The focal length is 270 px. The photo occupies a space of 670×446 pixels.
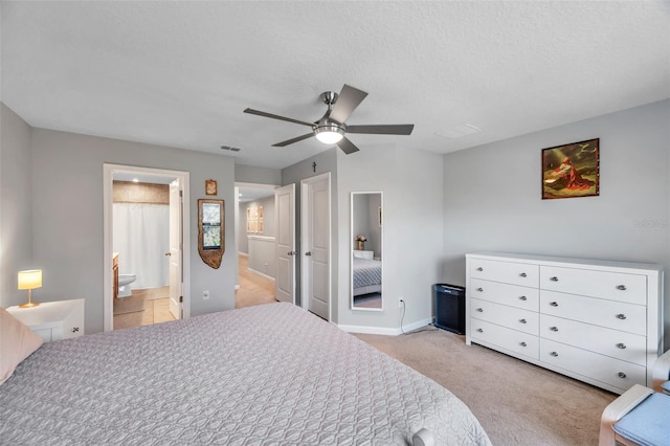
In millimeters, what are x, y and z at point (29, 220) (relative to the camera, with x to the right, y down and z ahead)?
(-3205, -27, 2883)

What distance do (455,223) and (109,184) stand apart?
15.0 ft

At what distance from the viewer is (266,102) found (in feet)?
7.61

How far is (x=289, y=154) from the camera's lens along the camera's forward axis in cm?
411

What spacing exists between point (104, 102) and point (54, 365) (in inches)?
80.8

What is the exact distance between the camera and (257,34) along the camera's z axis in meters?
1.52

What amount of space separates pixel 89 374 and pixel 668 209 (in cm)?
431

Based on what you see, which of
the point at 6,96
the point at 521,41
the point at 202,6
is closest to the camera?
the point at 202,6

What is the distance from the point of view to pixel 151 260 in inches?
239

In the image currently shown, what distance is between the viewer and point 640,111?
246 cm

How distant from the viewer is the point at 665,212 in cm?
237

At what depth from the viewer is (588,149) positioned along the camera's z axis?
2744mm

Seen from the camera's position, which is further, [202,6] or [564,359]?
[564,359]

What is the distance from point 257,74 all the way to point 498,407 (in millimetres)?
3098

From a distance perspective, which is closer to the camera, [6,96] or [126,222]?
[6,96]

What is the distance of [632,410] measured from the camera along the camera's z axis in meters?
1.56

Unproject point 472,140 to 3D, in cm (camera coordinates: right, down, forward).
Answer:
(174, -104, 347)

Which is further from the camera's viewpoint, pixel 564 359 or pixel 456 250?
pixel 456 250

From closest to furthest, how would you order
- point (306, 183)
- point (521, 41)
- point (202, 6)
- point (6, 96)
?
point (202, 6) → point (521, 41) → point (6, 96) → point (306, 183)

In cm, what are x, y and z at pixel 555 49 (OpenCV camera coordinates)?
(135, -106, 168)

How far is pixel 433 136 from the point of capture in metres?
3.29

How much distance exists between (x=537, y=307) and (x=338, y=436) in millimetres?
2663

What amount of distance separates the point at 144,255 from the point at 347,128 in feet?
19.5
